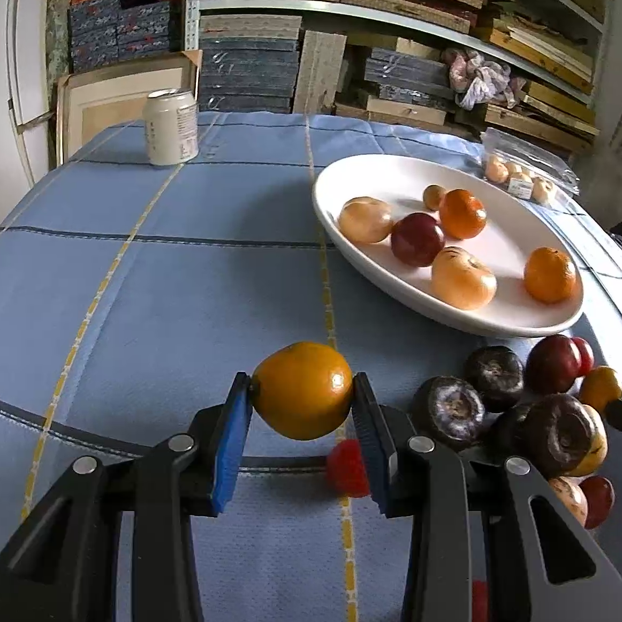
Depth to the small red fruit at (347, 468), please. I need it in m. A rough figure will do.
0.12
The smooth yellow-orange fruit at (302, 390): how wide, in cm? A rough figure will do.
4
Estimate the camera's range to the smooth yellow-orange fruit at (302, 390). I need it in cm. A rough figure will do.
11
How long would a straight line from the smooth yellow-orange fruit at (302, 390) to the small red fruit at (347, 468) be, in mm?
46
